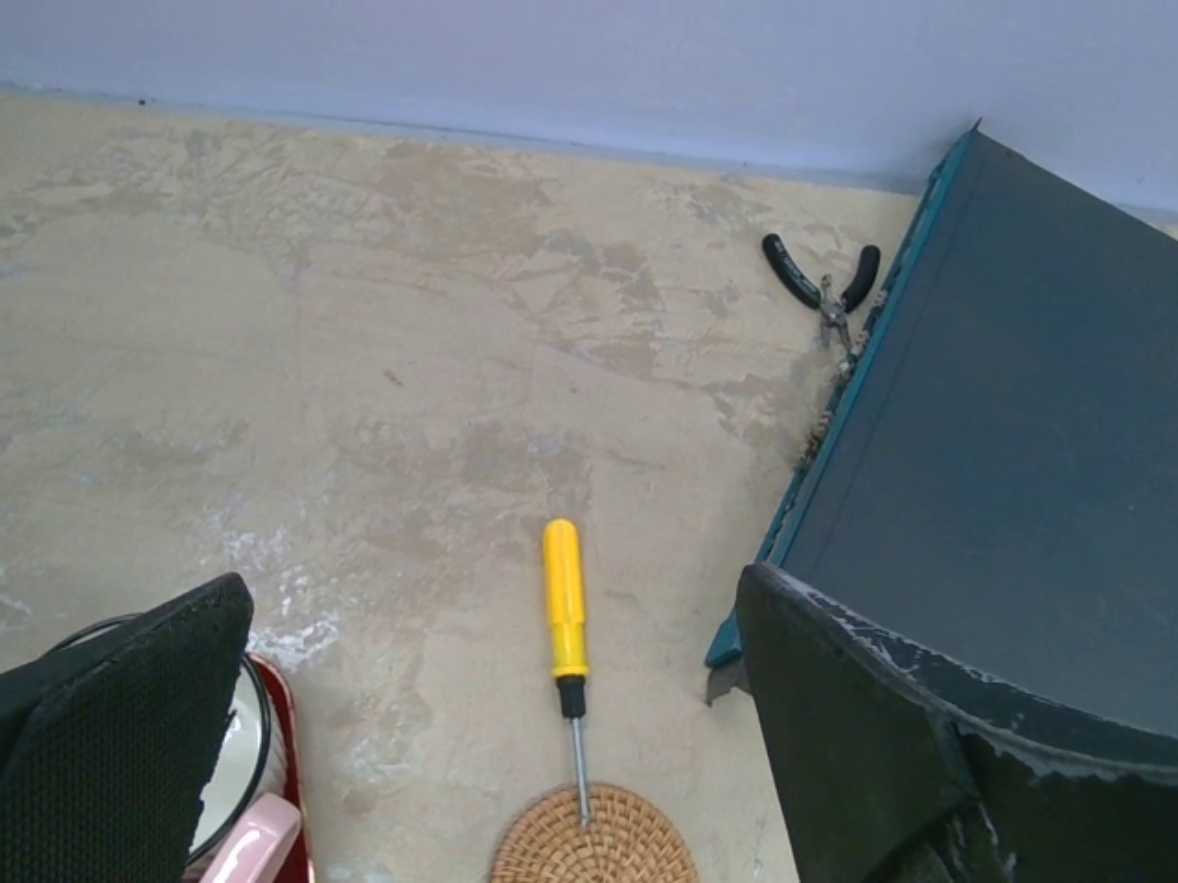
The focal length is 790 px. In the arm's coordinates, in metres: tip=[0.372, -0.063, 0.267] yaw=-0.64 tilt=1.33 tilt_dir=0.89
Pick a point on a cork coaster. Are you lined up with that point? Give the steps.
Cork coaster: pixel (597, 837)
Going straight down, the gripper lands at: (432, 756)
Gap right in the image ≈ 0.078 m
Gap up in the image ≈ -0.034 m
Image right, in the arm's axes = (cos(yaw), sin(yaw)) = (cos(-0.64), sin(-0.64)) = (0.802, -0.597)
Image up, in the arm's axes = (-sin(yaw), cos(yaw)) = (0.597, 0.802)
Move = gap right × image right + gap up × image up = 0.078 × (0.802, -0.597) + (-0.034) × (0.597, 0.802) = (0.042, -0.074) m
Goal = tip + move = (0.372, -0.063) + (0.042, -0.074) = (0.414, -0.137) m
Length of the move = √(0.042² + (-0.074)²) = 0.085 m
Lined up (within 0.02 m)? 0.085 ≥ 0.02, so no
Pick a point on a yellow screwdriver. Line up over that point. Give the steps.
Yellow screwdriver: pixel (564, 596)
Going straight down, the gripper lands at: (432, 756)
Gap right in the image ≈ 0.061 m
Gap up in the image ≈ 0.074 m
Image right, in the arm's axes = (cos(yaw), sin(yaw)) = (cos(-0.64), sin(-0.64)) = (0.802, -0.597)
Image up, in the arm's axes = (-sin(yaw), cos(yaw)) = (0.597, 0.802)
Move = gap right × image right + gap up × image up = 0.061 × (0.802, -0.597) + 0.074 × (0.597, 0.802) = (0.093, 0.023) m
Goal = tip + move = (0.372, -0.063) + (0.093, 0.023) = (0.465, -0.040) m
Length of the move = √(0.093² + 0.023²) = 0.096 m
Lined up already (within 0.02 m)? 0.096 ≥ 0.02, so no
